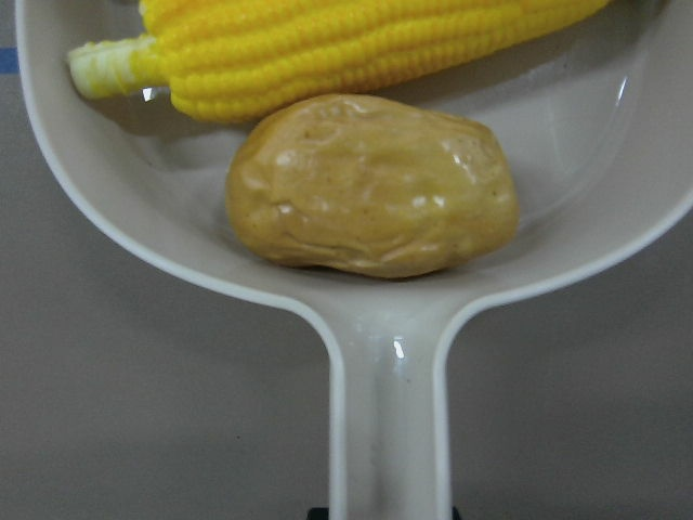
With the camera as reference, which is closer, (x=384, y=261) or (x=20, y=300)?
(x=384, y=261)

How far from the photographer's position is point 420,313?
0.147 m

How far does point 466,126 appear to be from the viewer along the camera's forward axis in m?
0.158

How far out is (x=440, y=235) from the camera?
0.153m

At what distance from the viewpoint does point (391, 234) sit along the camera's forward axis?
0.151 m

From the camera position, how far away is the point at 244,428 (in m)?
0.212

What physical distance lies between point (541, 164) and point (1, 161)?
0.704 ft

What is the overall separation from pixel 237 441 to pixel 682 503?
19.7 cm

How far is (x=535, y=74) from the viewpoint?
0.642 feet

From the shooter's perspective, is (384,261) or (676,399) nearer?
(384,261)

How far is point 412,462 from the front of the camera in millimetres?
132

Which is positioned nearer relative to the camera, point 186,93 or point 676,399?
point 186,93

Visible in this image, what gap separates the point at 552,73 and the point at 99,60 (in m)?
0.164

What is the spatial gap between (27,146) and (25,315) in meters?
0.068

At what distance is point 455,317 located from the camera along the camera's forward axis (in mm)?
135

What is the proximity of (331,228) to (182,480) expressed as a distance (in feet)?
0.448

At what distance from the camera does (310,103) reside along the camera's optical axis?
15.7 centimetres

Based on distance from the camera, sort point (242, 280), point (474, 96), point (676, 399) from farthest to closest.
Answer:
1. point (676, 399)
2. point (474, 96)
3. point (242, 280)

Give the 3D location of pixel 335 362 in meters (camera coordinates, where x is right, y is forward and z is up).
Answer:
(-0.003, 0.134, -0.026)

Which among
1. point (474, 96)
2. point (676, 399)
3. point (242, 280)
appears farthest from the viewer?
point (676, 399)

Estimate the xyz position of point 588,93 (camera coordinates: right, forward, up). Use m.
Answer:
(0.094, 0.196, 0.066)

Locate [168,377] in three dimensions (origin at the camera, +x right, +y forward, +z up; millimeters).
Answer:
(-74, 209, -48)

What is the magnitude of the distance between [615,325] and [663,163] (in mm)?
79
